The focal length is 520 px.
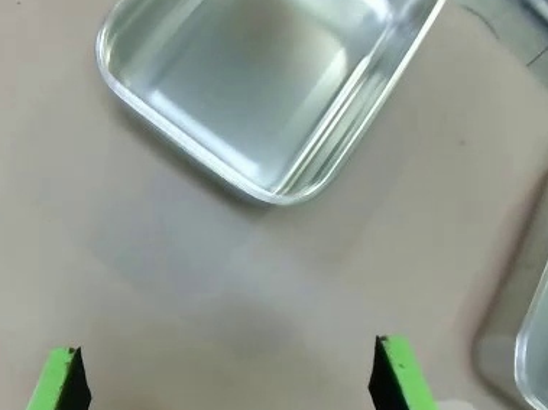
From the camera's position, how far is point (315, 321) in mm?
283

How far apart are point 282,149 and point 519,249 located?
0.17m

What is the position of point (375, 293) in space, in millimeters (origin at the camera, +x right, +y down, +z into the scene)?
(59, 51, 294)

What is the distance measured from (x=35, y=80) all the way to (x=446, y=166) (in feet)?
0.82

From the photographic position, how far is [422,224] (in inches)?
12.15

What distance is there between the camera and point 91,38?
0.887ft

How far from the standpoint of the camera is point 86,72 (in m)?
0.27

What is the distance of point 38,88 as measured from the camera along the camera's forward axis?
25.8 centimetres

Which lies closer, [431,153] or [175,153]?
[175,153]

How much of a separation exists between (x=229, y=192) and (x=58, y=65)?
0.12 m

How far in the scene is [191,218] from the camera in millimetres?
272

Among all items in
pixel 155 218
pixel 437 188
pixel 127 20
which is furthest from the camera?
pixel 437 188

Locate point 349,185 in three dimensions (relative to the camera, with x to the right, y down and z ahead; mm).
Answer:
(44, -11, 299)

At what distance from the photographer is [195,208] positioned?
273mm

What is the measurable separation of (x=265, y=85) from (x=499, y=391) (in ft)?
0.81

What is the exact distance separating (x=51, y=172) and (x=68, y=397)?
0.555ft

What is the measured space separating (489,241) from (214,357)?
0.619 feet

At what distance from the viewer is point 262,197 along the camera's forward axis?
232 millimetres

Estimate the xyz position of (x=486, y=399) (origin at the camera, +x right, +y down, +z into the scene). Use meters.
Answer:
(0.142, 0.124, 0.306)

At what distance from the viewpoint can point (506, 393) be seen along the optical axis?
0.30m

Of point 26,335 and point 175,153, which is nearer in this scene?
point 26,335

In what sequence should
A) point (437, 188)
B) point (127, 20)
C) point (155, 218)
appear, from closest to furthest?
point (127, 20), point (155, 218), point (437, 188)

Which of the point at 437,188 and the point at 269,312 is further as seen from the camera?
the point at 437,188
